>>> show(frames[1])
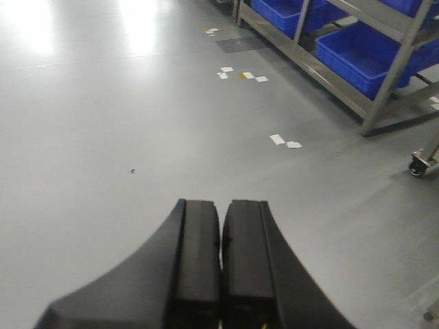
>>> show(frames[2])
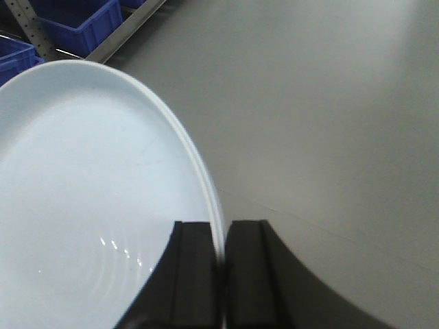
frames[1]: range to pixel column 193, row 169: 1.4 m.
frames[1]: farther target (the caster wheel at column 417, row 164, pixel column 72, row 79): Pixel column 72, row 79.
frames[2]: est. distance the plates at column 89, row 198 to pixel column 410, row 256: 1.1 m.
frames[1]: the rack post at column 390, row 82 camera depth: 1.5 m.
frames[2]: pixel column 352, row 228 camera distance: 1.1 m.
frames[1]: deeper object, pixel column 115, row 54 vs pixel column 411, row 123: Pixel column 115, row 54.
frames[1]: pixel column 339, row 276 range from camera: 1.1 m.
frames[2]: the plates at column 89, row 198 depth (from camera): 0.2 m.
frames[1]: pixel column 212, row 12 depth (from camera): 2.6 m.
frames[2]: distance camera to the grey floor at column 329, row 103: 1.6 m.
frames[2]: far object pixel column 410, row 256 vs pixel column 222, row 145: Pixel column 222, row 145.
